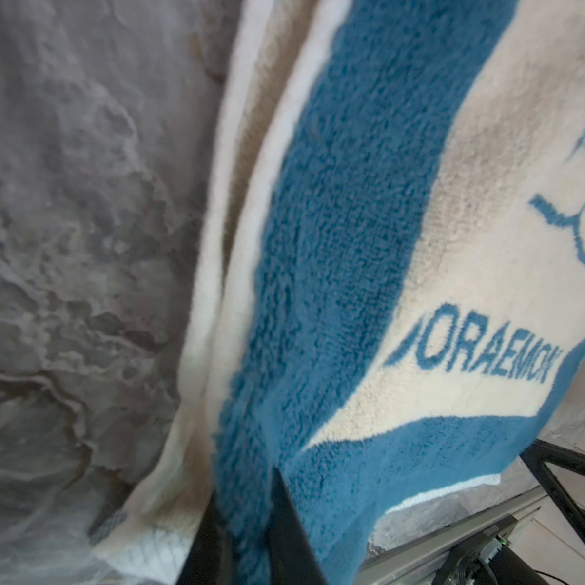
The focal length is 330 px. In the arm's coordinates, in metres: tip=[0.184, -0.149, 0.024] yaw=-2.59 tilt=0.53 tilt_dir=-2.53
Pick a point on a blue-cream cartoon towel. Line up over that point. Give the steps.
Blue-cream cartoon towel: pixel (469, 161)
Going straight down, the gripper lands at: (225, 454)
Offset right in the image: about 0.074 m
Offset up in the image: about 0.081 m
Image right, in the arm's axes = (cos(yaw), sin(yaw)) = (cos(-2.59), sin(-2.59)) = (-0.852, -0.524)
Image up, in the arm's axes = (-sin(yaw), cos(yaw)) = (0.524, -0.852)
Move = offset right * image right + offset up * image up = 0.074 * (-0.852, -0.524) + 0.081 * (0.524, -0.852) = (-0.021, -0.108) m
Target = tip + move = (0.184, -0.149) + (-0.021, -0.108) = (0.163, -0.257) m
Distance to move = sqrt((-0.021)^2 + (-0.108)^2) = 0.110 m
Lined up before moving (within 0.02 m)? 0.110 >= 0.02, so no
